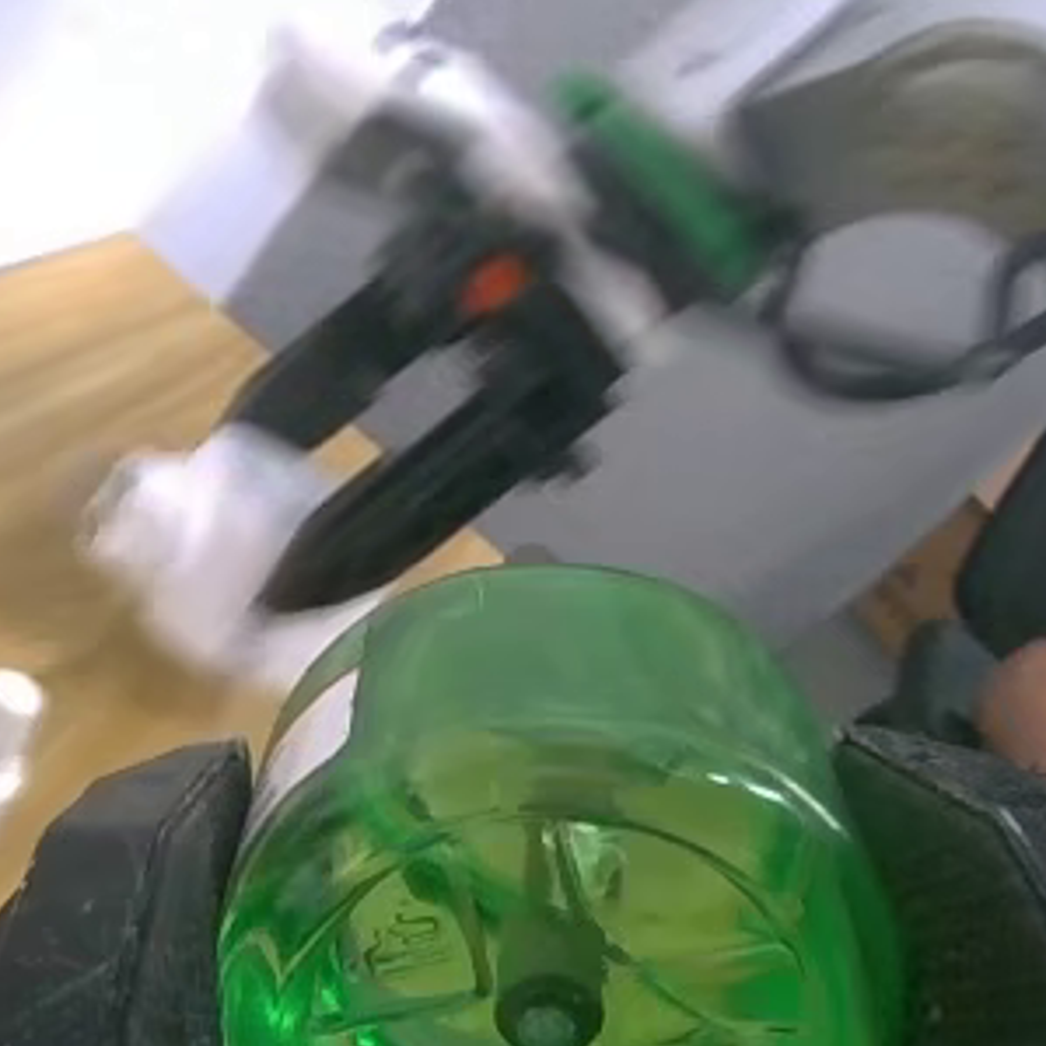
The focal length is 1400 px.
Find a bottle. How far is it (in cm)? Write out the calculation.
Location: (547, 918)
Edges: (221, 938), (881, 894)
Size in pixels = √((881 - 221)² + (938 - 894)²) = 661 px
Real size ≈ 4.1 cm
Distance = focal length × real size / size in pixels = 1400 × 4.1 / 661 = 8.7 cm
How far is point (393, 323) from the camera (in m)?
0.31
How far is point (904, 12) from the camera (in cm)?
26.9
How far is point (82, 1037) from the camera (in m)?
0.06
